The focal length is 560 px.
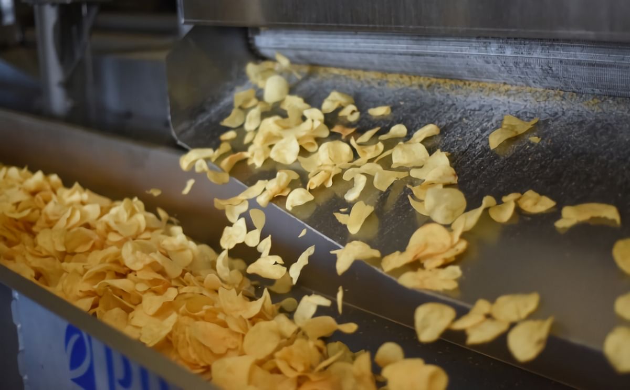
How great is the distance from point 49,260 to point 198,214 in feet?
1.11

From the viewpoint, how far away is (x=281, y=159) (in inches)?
47.7

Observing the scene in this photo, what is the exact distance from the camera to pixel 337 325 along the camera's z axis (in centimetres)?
93

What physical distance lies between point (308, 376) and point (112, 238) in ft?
2.15

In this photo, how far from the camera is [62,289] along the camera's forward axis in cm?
109

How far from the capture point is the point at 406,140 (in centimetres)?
111

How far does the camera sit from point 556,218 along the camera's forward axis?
32.9 inches

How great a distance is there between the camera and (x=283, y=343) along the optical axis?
0.91 meters

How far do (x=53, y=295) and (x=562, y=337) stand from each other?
72cm

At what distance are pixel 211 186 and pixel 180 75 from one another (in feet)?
1.16

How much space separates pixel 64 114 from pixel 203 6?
0.79 m

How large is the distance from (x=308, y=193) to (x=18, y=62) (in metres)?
1.79

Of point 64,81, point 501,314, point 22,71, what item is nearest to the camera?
point 501,314

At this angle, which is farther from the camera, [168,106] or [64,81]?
[64,81]

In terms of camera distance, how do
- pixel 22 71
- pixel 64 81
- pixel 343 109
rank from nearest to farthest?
pixel 343 109, pixel 64 81, pixel 22 71

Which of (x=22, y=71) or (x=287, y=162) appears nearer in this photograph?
(x=287, y=162)

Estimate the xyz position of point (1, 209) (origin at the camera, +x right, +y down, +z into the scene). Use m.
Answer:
(-0.79, 0.04, 1.40)

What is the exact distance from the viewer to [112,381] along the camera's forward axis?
30.0 inches

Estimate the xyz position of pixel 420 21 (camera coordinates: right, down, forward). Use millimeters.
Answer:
(186, -305, 975)

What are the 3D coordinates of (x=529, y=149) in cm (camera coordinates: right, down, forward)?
(37, -8, 96)

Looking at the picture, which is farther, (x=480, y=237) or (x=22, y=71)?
(x=22, y=71)

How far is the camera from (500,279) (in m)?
0.80

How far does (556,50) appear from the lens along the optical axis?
3.20 feet
